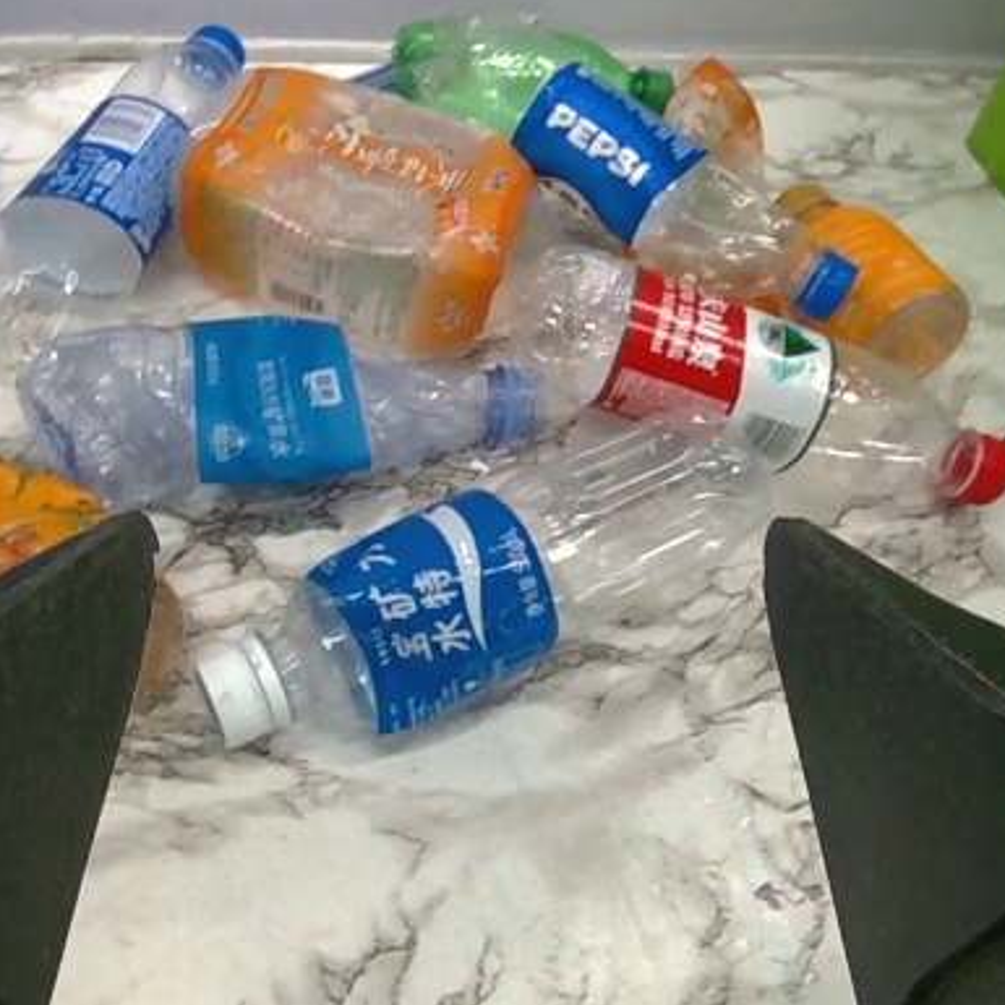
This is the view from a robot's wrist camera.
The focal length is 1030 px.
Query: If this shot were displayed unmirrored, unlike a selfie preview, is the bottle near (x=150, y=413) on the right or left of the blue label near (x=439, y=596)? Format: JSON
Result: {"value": "left"}
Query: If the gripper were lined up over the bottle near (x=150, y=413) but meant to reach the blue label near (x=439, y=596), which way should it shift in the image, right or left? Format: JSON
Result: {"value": "right"}
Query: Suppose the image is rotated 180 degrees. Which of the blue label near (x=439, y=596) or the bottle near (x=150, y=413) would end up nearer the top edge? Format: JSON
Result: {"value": "the blue label"}
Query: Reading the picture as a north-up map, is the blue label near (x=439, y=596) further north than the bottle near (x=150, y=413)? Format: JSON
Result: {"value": "no"}
